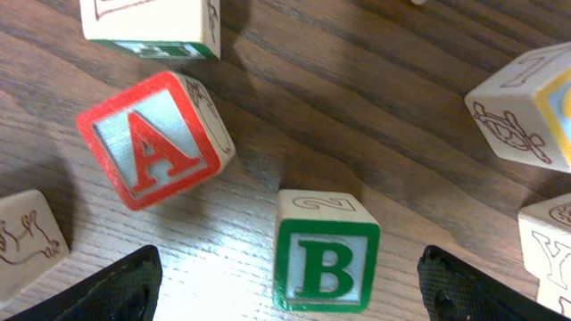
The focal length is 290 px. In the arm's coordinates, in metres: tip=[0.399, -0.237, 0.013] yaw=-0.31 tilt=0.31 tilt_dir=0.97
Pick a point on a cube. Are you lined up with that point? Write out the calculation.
Cube: pixel (518, 103)
Spot straight below the gripper: (284, 263)
Offset right in the picture ≈ 0.069 m
Offset up in the picture ≈ 0.053 m
Picture right, in the arm's axes = (cos(yaw), sin(yaw)) = (cos(-0.31), sin(-0.31)) = (0.952, -0.305)
Picture up, in the arm's axes = (-sin(yaw), cos(yaw)) = (0.305, 0.952)
Move = offset right × picture right + offset up × picture up = 0.069 × (0.952, -0.305) + 0.053 × (0.305, 0.952) = (0.082, 0.029) m
New position = tip + move = (0.399, -0.237) + (0.082, 0.029) = (0.481, -0.208) m
Distance to move = √(0.082² + 0.029²) = 0.087 m
Lined up (within 0.02 m)? 0.087 ≥ 0.02, so no
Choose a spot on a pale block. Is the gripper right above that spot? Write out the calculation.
Pale block: pixel (544, 218)
Spot straight below the gripper: (284, 263)
Offset right in the picture ≈ 0.101 m
Offset up in the picture ≈ 0.010 m
Picture right, in the arm's axes = (cos(yaw), sin(yaw)) = (cos(-0.31), sin(-0.31)) = (0.952, -0.305)
Picture up, in the arm's axes = (-sin(yaw), cos(yaw)) = (0.305, 0.952)
Move = offset right × picture right + offset up × picture up = 0.101 × (0.952, -0.305) + 0.010 × (0.305, 0.952) = (0.099, -0.021) m
New position = tip + move = (0.399, -0.237) + (0.099, -0.021) = (0.498, -0.258) m
Distance to move = √(0.099² + (-0.021)²) = 0.101 m
Lined up (within 0.02 m)? 0.101 ≥ 0.02, so no
